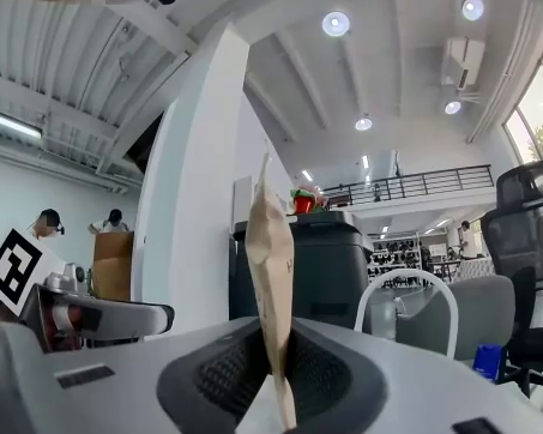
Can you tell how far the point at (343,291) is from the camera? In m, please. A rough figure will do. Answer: 0.53 m
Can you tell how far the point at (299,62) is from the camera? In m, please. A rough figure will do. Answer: 3.78 m
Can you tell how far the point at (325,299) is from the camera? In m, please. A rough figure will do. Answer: 0.54 m
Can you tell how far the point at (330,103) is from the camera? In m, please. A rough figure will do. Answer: 4.87 m
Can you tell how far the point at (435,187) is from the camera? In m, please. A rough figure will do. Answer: 4.26 m
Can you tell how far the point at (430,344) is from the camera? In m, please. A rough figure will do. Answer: 0.38 m
